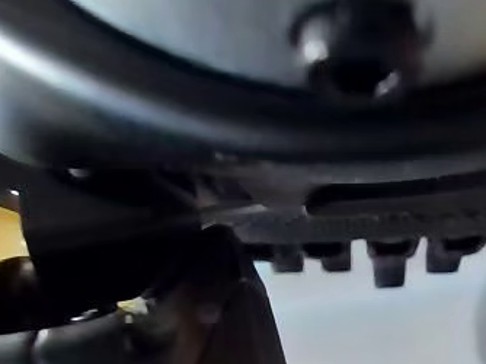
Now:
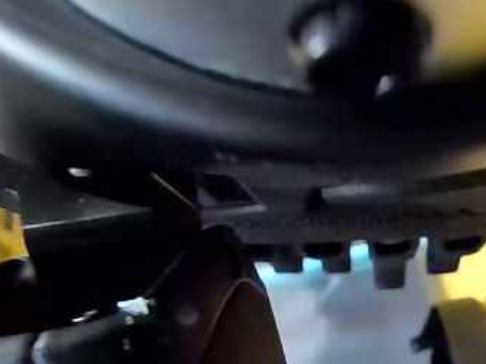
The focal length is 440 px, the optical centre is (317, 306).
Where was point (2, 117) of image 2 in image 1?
on the gripper
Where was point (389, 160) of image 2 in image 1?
on the gripper
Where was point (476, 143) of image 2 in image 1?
on the gripper
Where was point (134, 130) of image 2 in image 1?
on the gripper
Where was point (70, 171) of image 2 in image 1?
on the gripper
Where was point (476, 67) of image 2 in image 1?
on the gripper
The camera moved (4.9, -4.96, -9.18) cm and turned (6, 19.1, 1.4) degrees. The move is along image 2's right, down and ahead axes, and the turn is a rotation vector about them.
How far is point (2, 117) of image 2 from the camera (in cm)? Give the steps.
Match in image 1: it moves with the camera, so can't triangulate
Estimated depth: about 6.1 cm
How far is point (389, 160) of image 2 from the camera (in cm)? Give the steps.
Match in image 1: it moves with the camera, so can't triangulate
Estimated depth: about 6.1 cm
